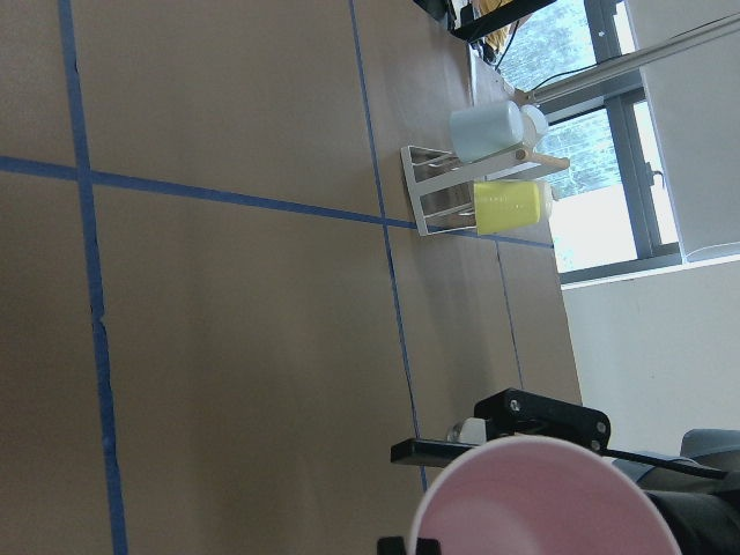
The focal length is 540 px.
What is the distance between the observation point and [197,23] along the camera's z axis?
1.614 feet

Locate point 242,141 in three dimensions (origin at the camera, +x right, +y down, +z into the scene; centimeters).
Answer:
(-12.3, -13.3, 51.4)

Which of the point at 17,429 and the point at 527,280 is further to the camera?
the point at 527,280

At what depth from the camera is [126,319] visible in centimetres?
38.6

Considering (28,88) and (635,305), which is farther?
(635,305)

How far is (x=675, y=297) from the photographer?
87.88 inches

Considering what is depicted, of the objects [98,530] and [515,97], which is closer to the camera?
[98,530]

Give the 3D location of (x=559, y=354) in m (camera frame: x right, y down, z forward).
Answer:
(0.434, 0.170, 1.240)

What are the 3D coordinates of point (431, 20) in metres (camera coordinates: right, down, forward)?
(0.110, -0.467, 0.964)

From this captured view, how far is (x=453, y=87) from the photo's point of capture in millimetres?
992

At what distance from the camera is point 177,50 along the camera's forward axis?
468 mm

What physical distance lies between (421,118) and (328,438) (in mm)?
536

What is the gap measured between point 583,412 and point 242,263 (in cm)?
32.4

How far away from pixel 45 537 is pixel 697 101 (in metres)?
2.504

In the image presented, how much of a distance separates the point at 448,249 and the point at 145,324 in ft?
1.787

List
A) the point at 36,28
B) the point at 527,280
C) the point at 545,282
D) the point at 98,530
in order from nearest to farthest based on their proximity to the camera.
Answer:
the point at 98,530
the point at 36,28
the point at 527,280
the point at 545,282

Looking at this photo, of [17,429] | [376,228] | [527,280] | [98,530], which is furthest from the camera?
[527,280]

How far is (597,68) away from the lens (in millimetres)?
1286

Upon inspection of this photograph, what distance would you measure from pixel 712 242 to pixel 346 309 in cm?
208.3

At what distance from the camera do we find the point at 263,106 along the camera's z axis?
1.793 ft

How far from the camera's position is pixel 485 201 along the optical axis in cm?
73.8

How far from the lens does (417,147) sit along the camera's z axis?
0.802 m

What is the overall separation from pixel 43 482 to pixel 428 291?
540mm
